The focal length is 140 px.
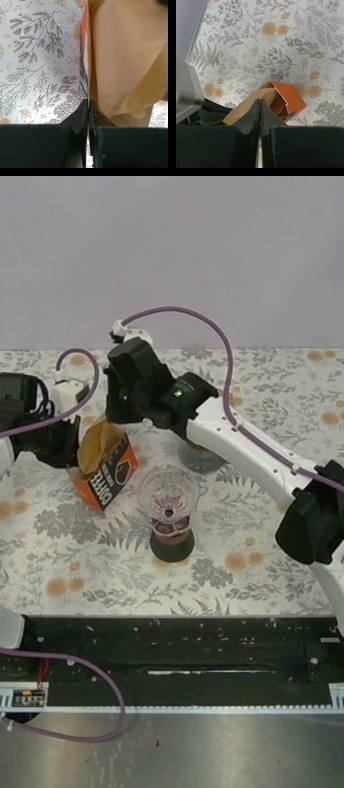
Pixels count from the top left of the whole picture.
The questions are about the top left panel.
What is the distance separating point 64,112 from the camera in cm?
28.4

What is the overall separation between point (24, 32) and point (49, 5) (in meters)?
0.066

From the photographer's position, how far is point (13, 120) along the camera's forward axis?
27.1cm

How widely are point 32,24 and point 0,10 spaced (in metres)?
0.053

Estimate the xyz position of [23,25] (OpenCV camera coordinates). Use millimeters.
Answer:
(-107, -103, 244)

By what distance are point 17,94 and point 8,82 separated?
0.028 m

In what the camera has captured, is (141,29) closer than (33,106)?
Yes

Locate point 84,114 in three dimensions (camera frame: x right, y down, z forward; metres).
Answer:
(0.000, 0.022, 0.099)

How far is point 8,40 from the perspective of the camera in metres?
0.245

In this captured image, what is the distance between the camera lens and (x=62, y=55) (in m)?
0.263

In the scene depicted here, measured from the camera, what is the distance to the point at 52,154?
0.030 meters

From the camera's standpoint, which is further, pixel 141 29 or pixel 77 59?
pixel 77 59

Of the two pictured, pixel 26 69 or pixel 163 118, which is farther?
pixel 163 118

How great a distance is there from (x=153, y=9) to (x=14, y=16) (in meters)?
0.247

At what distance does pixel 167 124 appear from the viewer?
33.0 cm

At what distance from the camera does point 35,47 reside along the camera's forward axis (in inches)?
9.99

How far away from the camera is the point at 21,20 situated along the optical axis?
243 millimetres
